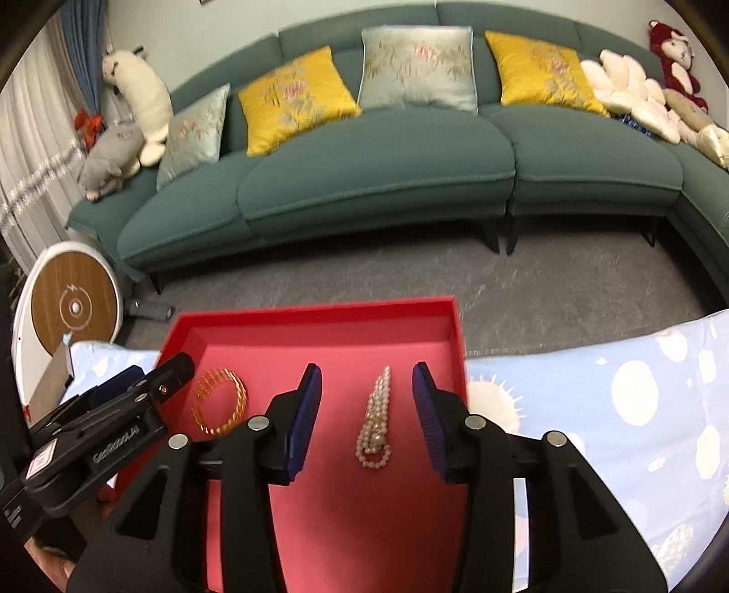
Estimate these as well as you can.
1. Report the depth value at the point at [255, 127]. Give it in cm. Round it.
83 cm
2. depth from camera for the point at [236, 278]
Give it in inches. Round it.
40 in
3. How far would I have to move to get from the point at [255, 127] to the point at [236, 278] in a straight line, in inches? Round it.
23 in
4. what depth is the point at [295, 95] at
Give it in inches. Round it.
31 in
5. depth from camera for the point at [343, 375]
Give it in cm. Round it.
20 cm
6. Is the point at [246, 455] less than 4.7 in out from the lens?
yes
